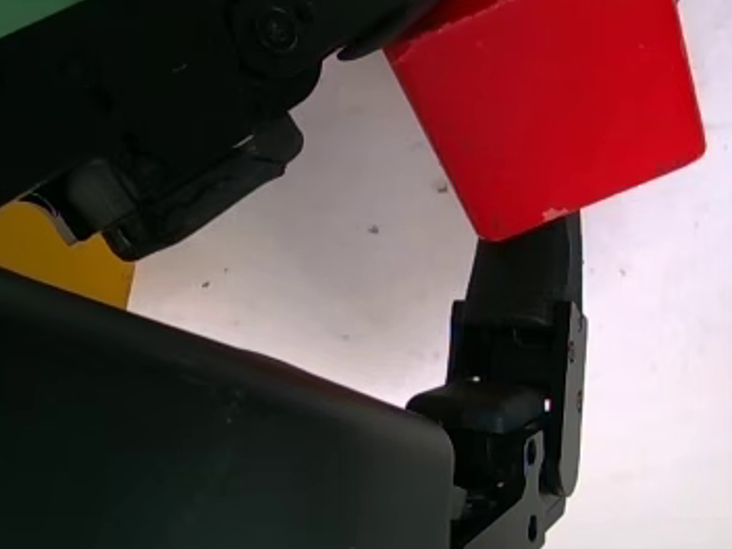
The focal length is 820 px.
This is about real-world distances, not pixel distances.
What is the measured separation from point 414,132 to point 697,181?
84 mm

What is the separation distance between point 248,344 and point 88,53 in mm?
214

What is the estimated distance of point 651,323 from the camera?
11.18 inches

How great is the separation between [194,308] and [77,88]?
0.642 ft

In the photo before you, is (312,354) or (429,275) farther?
(312,354)

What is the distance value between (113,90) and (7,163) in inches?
0.49

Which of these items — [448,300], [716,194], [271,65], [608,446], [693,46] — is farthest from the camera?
[608,446]

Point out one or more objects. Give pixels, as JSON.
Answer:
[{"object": "yellow block", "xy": [48, 256]}]

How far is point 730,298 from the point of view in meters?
0.273

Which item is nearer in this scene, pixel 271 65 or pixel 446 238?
pixel 271 65

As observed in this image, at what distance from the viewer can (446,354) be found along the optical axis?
297 millimetres

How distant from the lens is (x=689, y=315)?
0.921 feet

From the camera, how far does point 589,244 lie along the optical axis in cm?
24.9

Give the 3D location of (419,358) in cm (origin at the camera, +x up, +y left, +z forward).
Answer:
(-3.0, -1.9, 29.7)

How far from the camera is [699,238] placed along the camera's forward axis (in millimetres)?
248

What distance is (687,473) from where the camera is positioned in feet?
1.251

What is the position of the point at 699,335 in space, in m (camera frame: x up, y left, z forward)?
(-0.022, -0.120, 0.291)

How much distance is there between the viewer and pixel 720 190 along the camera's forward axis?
0.231 meters
